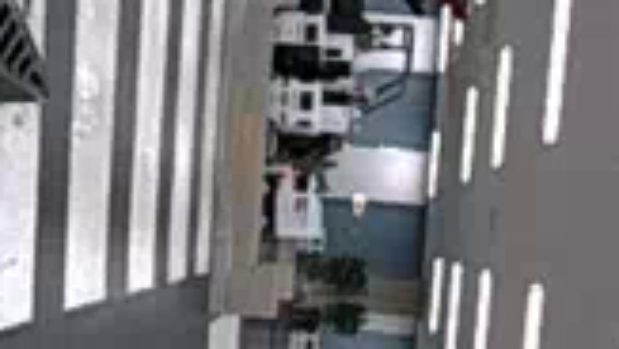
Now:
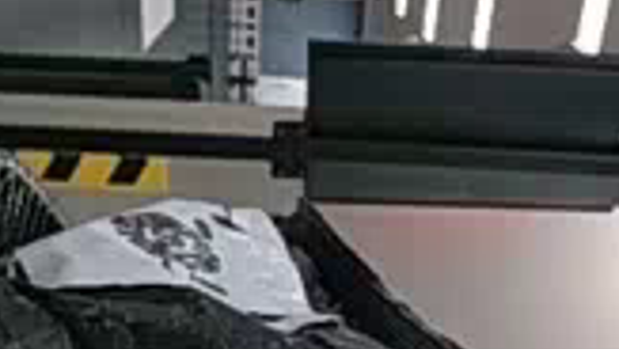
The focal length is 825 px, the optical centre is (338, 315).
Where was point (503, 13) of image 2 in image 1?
out of view
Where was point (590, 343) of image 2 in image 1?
out of view
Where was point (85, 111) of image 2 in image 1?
out of view
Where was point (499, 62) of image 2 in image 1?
out of view
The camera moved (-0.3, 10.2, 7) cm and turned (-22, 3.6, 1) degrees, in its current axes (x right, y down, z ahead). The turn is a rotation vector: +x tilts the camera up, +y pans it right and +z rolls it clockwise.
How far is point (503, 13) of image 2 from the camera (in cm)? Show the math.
Same point in image 1: out of view, so can't triangulate
Estimated depth ≈ 599.7 cm
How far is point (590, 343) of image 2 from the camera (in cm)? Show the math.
Same point in image 1: out of view, so can't triangulate
Estimated depth ≈ 269.5 cm
